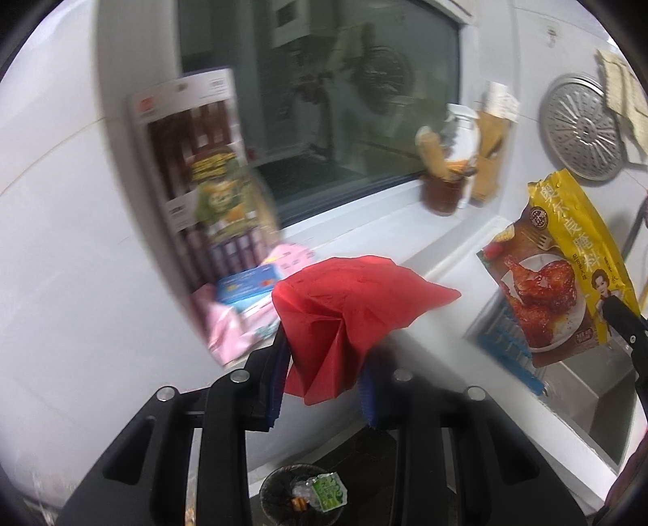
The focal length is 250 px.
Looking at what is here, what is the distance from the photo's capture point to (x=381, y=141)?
1.500 ft

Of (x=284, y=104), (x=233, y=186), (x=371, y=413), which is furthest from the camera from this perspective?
(x=284, y=104)

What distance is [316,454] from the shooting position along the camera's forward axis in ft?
2.814

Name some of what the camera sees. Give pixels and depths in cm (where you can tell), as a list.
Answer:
- seasoning packet (567, 275)
- bin (302, 496)
- crumpled red paper (348, 308): 10.2 cm

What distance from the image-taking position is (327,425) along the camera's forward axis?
73.9 cm

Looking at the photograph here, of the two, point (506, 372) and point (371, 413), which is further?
point (506, 372)

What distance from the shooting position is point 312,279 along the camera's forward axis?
0.125m

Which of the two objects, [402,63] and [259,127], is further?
[402,63]

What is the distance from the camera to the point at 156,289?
171 mm

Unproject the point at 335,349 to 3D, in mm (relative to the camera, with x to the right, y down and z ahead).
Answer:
(6, 31, 95)

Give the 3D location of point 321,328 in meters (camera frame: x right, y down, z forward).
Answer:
(0.001, 0.024, 0.101)

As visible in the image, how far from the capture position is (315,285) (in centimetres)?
11.9

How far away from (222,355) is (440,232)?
0.451 metres

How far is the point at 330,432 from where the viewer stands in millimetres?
833

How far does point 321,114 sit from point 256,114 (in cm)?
11.5

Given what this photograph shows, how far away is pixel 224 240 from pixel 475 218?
0.594 meters

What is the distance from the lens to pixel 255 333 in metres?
0.248

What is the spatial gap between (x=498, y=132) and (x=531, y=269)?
47.0 cm
